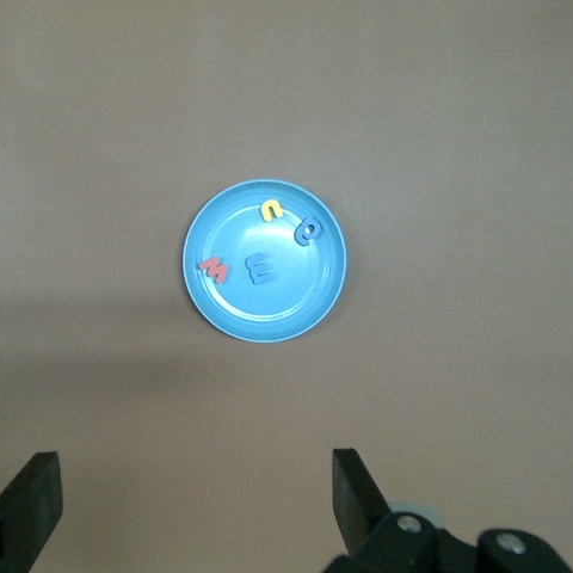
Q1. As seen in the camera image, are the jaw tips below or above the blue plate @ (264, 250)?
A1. below

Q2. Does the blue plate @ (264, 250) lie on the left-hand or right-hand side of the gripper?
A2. right

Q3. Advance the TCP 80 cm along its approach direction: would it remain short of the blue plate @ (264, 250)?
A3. no

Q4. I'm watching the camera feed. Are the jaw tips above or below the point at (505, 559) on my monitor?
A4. above

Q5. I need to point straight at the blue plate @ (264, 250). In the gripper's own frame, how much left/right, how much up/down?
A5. right 6.0 cm and up 5.9 cm

